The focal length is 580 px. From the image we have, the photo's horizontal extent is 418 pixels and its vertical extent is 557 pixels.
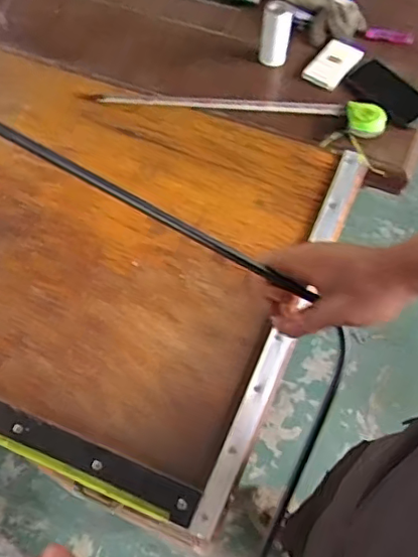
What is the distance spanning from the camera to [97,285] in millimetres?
857

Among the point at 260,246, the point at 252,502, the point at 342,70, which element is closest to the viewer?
the point at 260,246

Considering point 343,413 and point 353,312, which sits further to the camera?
point 343,413

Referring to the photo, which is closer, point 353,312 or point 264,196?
point 353,312

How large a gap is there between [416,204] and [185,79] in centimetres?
99.6

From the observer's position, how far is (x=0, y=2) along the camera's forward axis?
1262mm

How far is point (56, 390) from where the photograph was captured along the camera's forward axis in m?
0.775

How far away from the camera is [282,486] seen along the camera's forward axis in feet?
4.645

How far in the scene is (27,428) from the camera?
0.735 metres

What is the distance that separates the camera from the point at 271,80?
1.055 metres

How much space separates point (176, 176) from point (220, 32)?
0.328 meters

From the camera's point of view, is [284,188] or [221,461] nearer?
[221,461]

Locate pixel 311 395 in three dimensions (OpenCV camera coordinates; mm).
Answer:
(275, 316, 1546)

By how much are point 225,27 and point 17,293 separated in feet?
2.042

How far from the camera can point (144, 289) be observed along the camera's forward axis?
33.53 inches

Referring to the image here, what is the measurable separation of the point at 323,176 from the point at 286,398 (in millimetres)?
768

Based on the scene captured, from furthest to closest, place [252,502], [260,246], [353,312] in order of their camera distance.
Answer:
[252,502], [260,246], [353,312]

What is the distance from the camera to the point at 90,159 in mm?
971

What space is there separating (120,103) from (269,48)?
0.281 meters

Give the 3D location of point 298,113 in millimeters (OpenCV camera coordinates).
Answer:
(151, -278, 1015)

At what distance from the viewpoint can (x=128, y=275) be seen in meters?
0.864

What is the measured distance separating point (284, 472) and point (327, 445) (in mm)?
135

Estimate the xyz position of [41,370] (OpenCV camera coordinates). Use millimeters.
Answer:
(-234, 129, 791)
